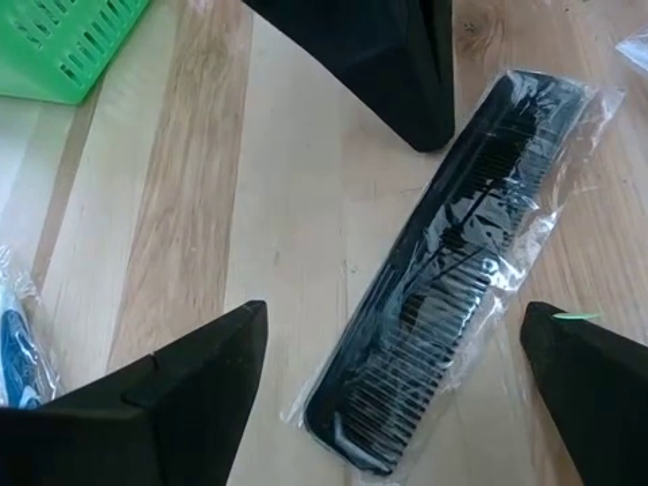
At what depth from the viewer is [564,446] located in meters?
0.09

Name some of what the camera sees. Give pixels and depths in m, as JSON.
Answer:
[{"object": "black comb", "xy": [456, 270], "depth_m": 0.121}]

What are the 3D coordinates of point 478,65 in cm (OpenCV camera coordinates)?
(5.4, -6.1, 14.8)

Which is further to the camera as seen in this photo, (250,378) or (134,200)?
(134,200)

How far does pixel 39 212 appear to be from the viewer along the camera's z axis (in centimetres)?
21.3

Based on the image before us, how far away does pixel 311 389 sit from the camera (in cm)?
12.4

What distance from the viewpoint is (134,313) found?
0.536ft

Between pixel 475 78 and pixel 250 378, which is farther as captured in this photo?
pixel 475 78

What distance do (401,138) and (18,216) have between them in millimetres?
187

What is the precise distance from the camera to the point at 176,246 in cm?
16.9

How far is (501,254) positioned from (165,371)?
0.293 feet

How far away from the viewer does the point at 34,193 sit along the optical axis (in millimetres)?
221

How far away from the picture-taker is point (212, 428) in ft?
0.26

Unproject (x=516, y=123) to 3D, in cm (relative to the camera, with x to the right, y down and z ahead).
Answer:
(6.0, -3.7, 13.3)

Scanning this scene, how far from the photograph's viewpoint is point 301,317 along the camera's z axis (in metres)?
0.14

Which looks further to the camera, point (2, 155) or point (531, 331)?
point (2, 155)

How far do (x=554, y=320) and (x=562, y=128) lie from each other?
6.6cm

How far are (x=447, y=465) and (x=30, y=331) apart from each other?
0.537 feet
